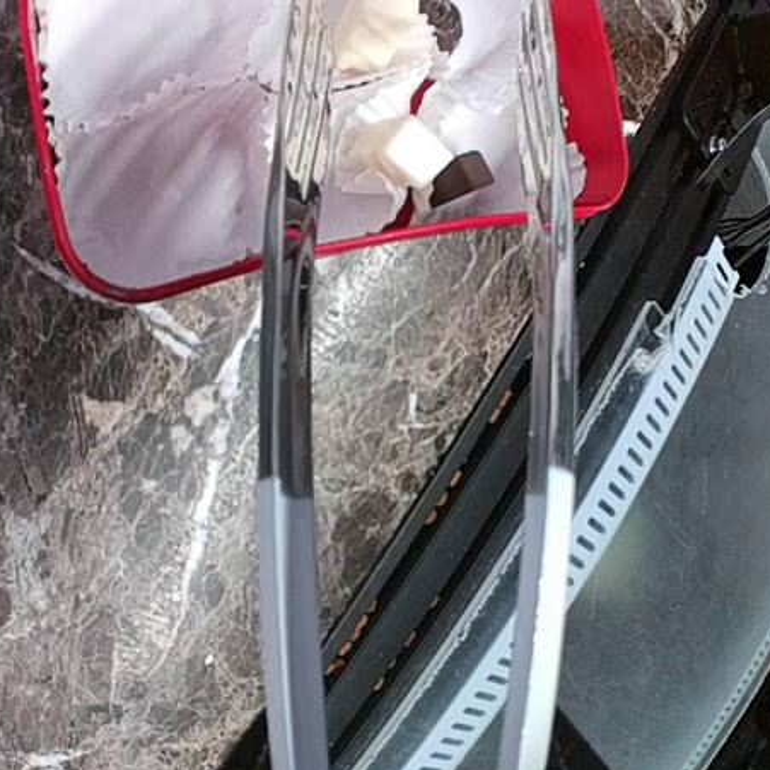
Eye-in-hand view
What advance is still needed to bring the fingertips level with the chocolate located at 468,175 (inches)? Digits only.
5.9
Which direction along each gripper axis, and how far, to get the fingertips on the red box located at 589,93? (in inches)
right 2.7, up 4.7, forward 6.1
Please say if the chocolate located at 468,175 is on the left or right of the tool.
right
